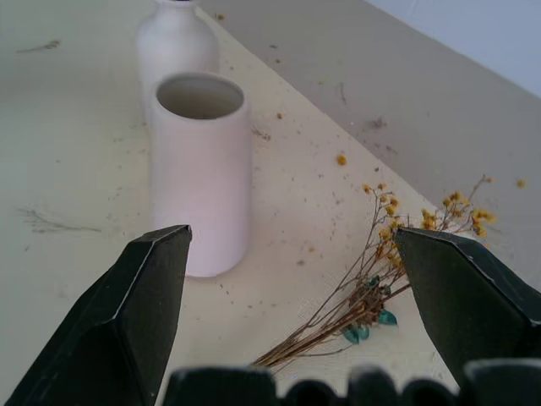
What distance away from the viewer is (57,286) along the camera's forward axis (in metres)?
0.25

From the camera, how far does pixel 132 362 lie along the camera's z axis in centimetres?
6.3

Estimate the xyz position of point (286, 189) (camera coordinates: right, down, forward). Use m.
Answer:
(0.021, -0.013, 0.349)

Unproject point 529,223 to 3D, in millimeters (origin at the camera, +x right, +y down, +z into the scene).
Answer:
(293, 23, 370)

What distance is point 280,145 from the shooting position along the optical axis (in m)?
0.40

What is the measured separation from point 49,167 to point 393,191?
0.35 metres

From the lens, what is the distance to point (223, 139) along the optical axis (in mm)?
183

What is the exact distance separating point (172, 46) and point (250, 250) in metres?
0.19

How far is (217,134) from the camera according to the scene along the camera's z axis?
0.18 metres

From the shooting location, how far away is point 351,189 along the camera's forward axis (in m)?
0.36

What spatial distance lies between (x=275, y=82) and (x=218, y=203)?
32.7cm

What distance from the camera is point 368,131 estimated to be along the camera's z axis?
1.441 feet

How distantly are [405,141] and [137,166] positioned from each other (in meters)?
0.33

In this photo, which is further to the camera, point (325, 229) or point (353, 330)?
point (325, 229)

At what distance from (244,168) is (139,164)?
172 millimetres

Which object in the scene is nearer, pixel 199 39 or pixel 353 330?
pixel 353 330

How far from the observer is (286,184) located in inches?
13.93

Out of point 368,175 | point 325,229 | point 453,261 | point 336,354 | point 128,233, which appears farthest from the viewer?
point 368,175

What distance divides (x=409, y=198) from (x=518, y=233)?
4.76 inches

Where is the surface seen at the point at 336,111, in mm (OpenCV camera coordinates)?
(95, -126, 461)

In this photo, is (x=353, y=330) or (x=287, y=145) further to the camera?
(x=287, y=145)

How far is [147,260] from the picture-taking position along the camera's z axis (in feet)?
0.23

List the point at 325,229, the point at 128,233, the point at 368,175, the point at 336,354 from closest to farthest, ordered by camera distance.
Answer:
the point at 336,354, the point at 128,233, the point at 325,229, the point at 368,175
